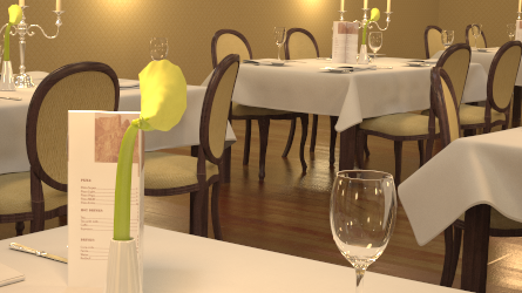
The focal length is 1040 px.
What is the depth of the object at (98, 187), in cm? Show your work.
Edge pixels: (103, 111), (102, 289)
Physical span: about 26.8 cm
Span in the image = sqrt((103 - 102)^2 + (289 - 111)^2) = 178 px
Depth = focal length * physical span / span in the image = 1040 * 26.8 / 178 = 156.6 cm
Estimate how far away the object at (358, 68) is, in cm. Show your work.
Edge pixels: (334, 69), (377, 67)
Physical span: about 26.9 cm
Span in the image = sqrt((377 - 334)^2 + (69 - 67)^2) = 43 px
Depth = focal length * physical span / span in the image = 1040 * 26.9 / 43 = 650.6 cm
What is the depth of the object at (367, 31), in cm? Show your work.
Edge pixels: (370, 9), (367, 61)
Physical span: about 34.2 cm
Span in the image = sqrt((370 - 367)^2 + (61 - 9)^2) = 52 px
Depth = focal length * physical span / span in the image = 1040 * 34.2 / 52 = 684.0 cm
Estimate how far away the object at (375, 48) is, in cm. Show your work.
Edge pixels: (376, 30), (373, 64)
Physical span: about 21.2 cm
Span in the image = sqrt((376 - 373)^2 + (64 - 30)^2) = 34 px
Depth = focal length * physical span / span in the image = 1040 * 21.2 / 34 = 648.5 cm
